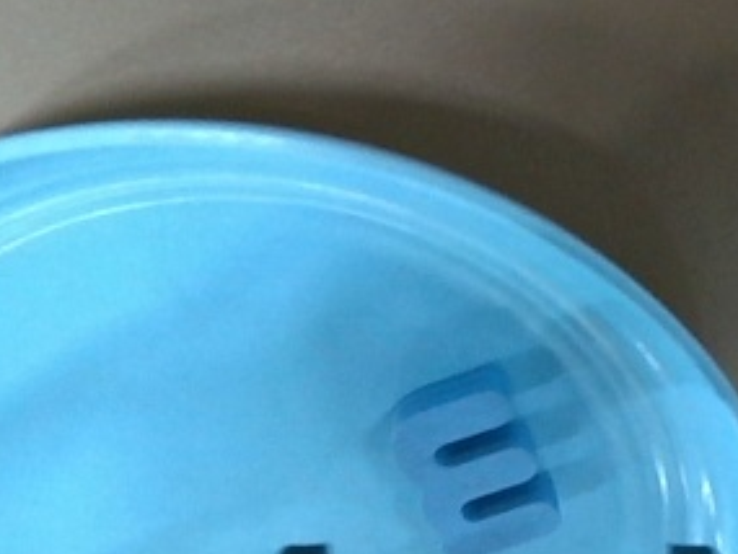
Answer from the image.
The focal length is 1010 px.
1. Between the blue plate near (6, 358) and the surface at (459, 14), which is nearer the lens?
the surface at (459, 14)
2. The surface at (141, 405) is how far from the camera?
approximately 19.1 centimeters
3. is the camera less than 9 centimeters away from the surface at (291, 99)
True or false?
false
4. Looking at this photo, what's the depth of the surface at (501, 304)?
approximately 16.8 centimeters
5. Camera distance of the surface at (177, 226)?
approximately 16.8 centimeters
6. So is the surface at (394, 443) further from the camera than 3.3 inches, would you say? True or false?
true
